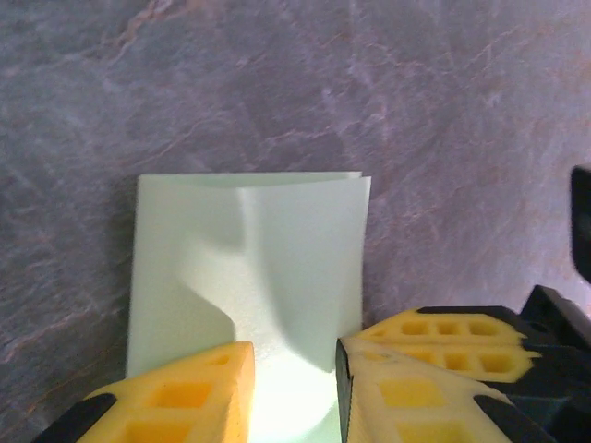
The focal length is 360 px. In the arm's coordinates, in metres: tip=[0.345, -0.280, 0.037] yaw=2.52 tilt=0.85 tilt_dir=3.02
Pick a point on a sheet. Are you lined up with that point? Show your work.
Sheet: pixel (249, 258)
Spot straight below the gripper: (251, 337)
Gap right in the picture ≈ 0.000 m
Gap up in the picture ≈ 0.023 m
Picture right, in the arm's axes = (cos(yaw), sin(yaw)) = (cos(2.52), sin(2.52)) = (-0.813, 0.582)
Picture up, in the arm's axes = (-sin(yaw), cos(yaw)) = (-0.582, -0.813)
Move = gap right * picture right + gap up * picture up = 0.000 * (-0.813, 0.582) + 0.023 * (-0.582, -0.813) = (-0.013, -0.019) m
Target = tip + move = (0.345, -0.280) + (-0.013, -0.019) = (0.332, -0.299) m
Distance to move = sqrt((-0.013)^2 + (-0.019)^2) = 0.023 m
Lined up (within 0.02 m)? 0.023 >= 0.02, so no
